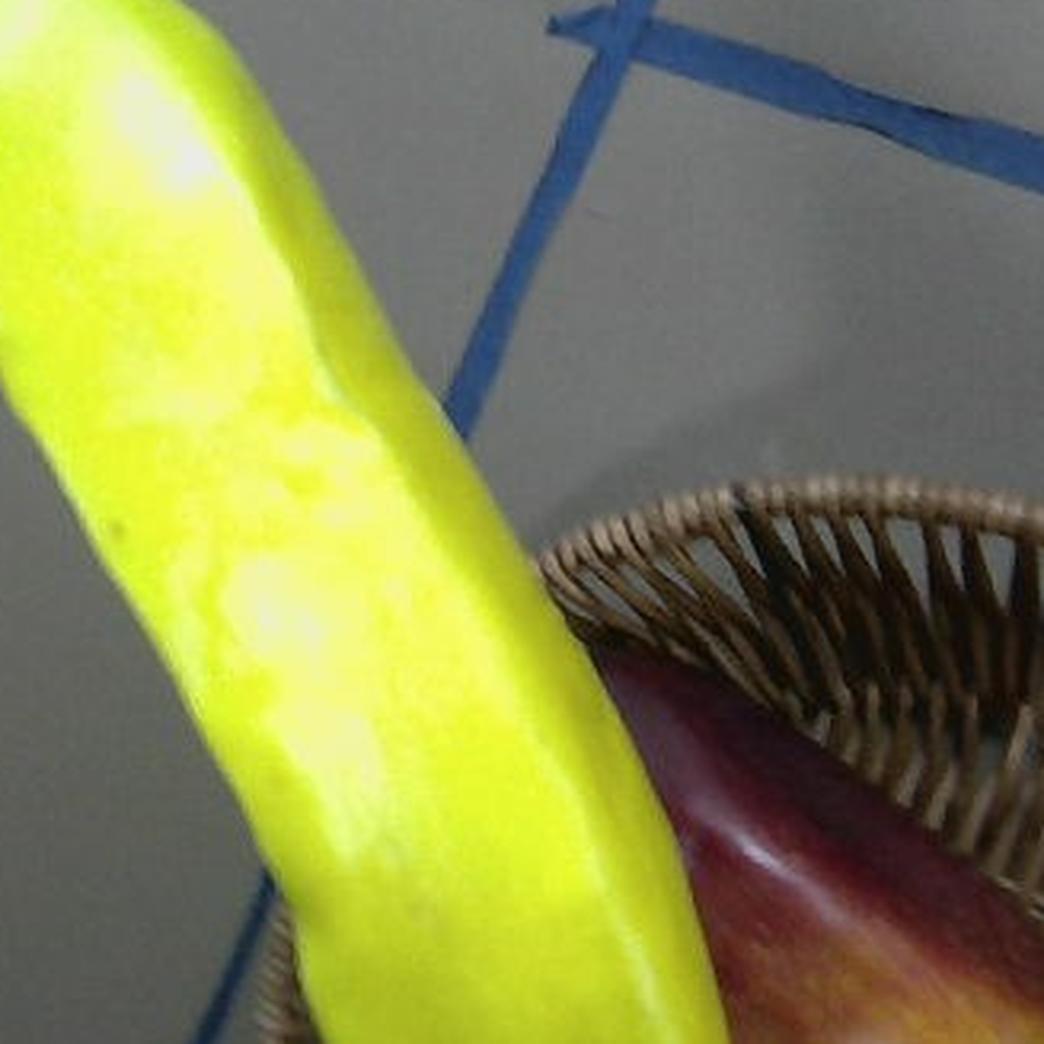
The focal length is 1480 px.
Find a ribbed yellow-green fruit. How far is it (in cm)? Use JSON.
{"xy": [407, 723], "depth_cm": 12.9}
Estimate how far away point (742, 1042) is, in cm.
22.1
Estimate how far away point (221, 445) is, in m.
0.137
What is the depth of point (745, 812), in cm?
23.6
